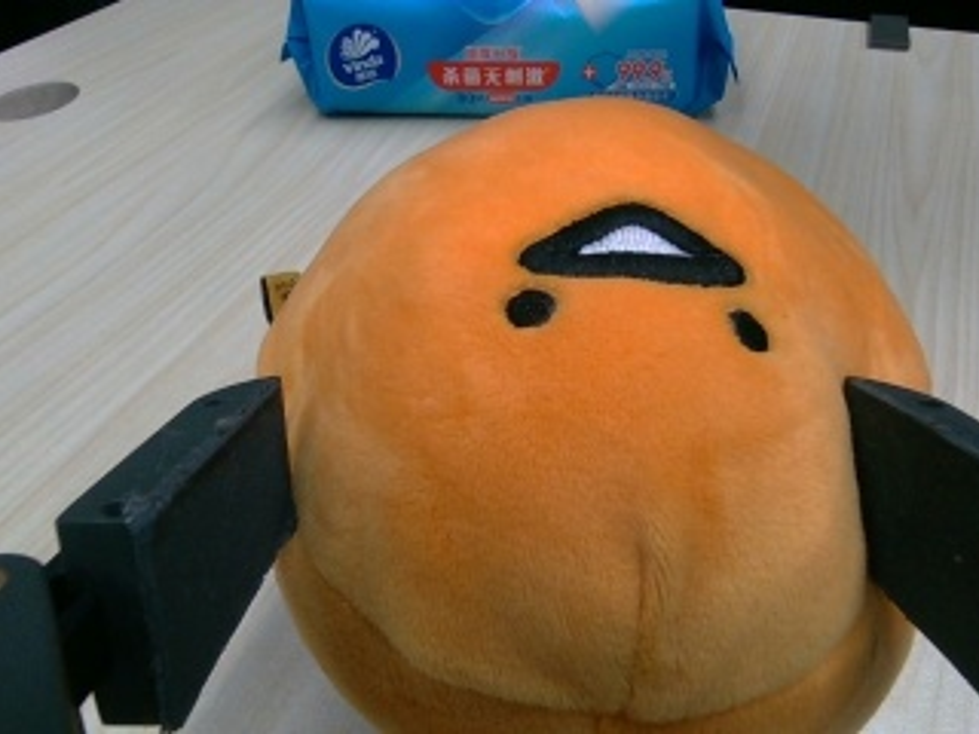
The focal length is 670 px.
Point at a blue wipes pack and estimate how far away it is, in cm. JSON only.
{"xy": [396, 56], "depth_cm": 30.7}
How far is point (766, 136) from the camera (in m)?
0.306
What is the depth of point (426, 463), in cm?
7.5
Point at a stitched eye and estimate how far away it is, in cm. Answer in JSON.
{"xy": [748, 328], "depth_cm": 8.2}
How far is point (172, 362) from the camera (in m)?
0.222
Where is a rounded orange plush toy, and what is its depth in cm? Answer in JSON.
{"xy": [585, 313], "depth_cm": 7.8}
